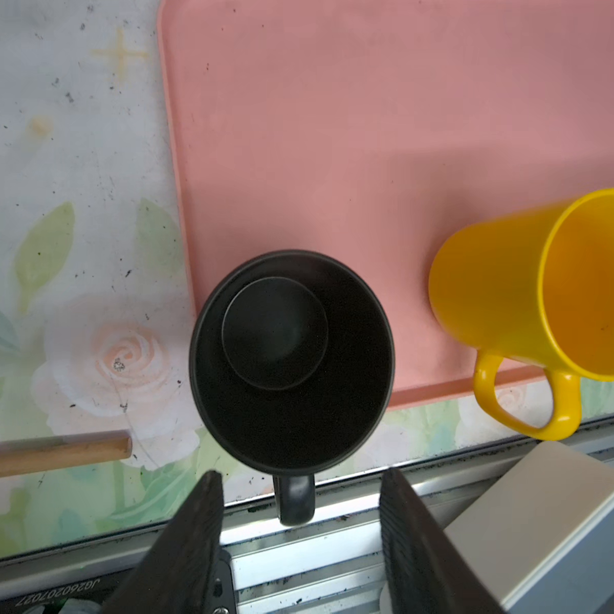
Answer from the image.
[request] Which way to the tray located at 409,133 from the tool tip, left or right?
[reply] Right
[request] Estimate the left/right move needed to align the gripper with the black mug located at 291,361.
[reply] 5 millimetres to the left
[request] What is the remaining forward travel for the fingers to reach the tray located at 409,133?
[reply] About 201 millimetres
[request] After a 60 millimetres push forward along its pointing axis, is the end effector still shy of the black mug located at 291,361? (Y/N)
[reply] Y
